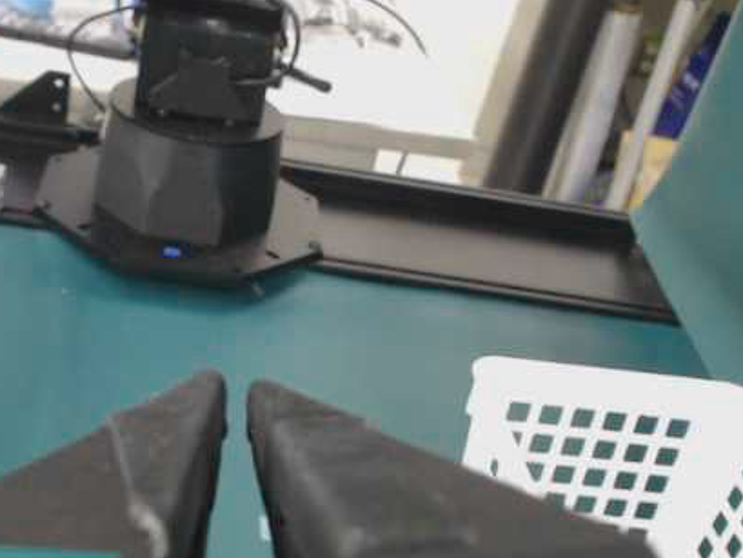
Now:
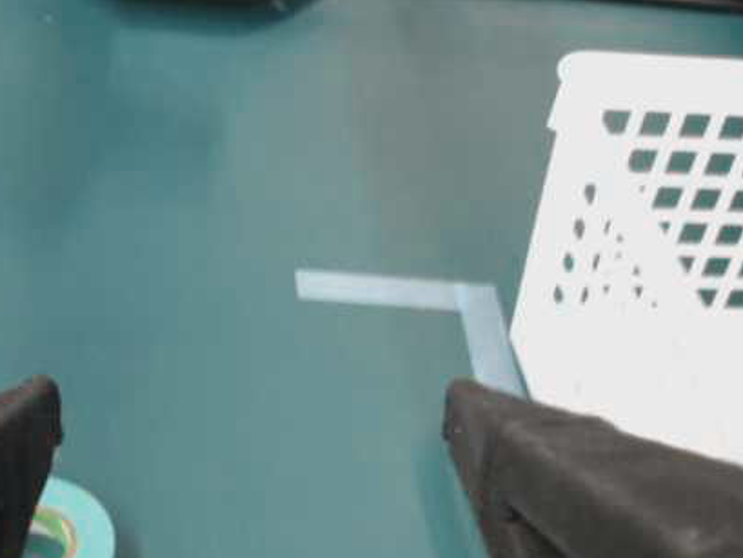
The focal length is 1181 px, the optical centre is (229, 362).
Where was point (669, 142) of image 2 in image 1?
[563, 430]
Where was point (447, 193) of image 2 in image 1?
hidden
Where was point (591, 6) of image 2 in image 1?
[521, 307]
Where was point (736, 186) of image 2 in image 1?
[618, 468]
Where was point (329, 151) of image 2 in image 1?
hidden
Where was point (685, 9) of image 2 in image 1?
[601, 314]
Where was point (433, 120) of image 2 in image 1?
[382, 396]
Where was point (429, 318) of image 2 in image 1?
out of view
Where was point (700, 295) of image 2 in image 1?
hidden
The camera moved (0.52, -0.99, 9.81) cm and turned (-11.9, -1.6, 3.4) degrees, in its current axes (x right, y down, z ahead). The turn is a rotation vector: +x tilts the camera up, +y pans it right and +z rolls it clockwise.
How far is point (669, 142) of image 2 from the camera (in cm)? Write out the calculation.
In image 1: (563, 430)
Lens distortion: small
Corrected for the turn = (563, 430) rotated by (11.9, 1.6, -3.4) degrees = (599, 161)
Disparity in x = 599 - 669 = -70 px
Pixels from centre = 599 - 229 = 370 px
Depth = (focal length * move right - pixels from centre * move ahead) / disparity = (1181 * 0.52 - 370 * 9.81) / (-70) = (614.12 - 3629.7) / (-70) = -3015.58 / (-70) = 43.1 cm
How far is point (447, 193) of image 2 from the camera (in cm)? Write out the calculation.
In image 1: hidden, so can't triangulate
Depth: about 55.5 cm
